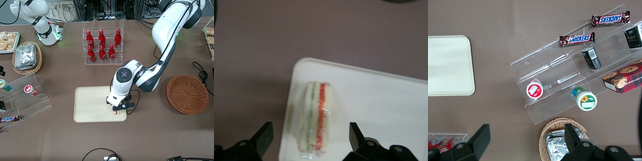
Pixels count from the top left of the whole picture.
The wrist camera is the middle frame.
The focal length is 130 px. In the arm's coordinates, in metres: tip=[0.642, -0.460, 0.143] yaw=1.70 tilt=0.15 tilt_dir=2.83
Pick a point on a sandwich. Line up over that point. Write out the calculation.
Sandwich: at (316, 117)
Where the gripper would land: (312, 108)
Gap right in the image ≈ 0.007 m
Gap up in the image ≈ -0.016 m
Image right, in the arm's axes = (cos(yaw), sin(yaw)) = (cos(1.70), sin(1.70)) = (-0.129, 0.992)
Image up, in the arm's axes = (-sin(yaw), cos(yaw)) = (-0.992, -0.129)
Move = gap right · image right + gap up · image up = 0.007 · (-0.129, 0.992) + (-0.016) · (-0.992, -0.129) = (0.015, 0.009) m
New position = tip + move = (0.642, -0.460) + (0.015, 0.009) = (0.657, -0.451) m
Length of the move = √(0.015² + 0.009²) = 0.017 m
Lined up before moving (within 0.02 m)? 0.017 < 0.02, so yes
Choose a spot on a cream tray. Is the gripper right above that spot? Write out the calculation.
Cream tray: at (381, 107)
Where the gripper would land: (312, 108)
Gap right in the image ≈ 0.169 m
Gap up in the image ≈ -0.016 m
Image right, in the arm's axes = (cos(yaw), sin(yaw)) = (cos(1.70), sin(1.70)) = (-0.129, 0.992)
Image up, in the arm's axes = (-sin(yaw), cos(yaw)) = (-0.992, -0.129)
Move = gap right · image right + gap up · image up = 0.169 · (-0.129, 0.992) + (-0.016) · (-0.992, -0.129) = (-0.006, 0.170) m
New position = tip + move = (0.642, -0.460) + (-0.006, 0.170) = (0.636, -0.290) m
Length of the move = √((-0.006)² + 0.170²) = 0.170 m
Lined up (within 0.02 m)? 0.170 ≥ 0.02, so no
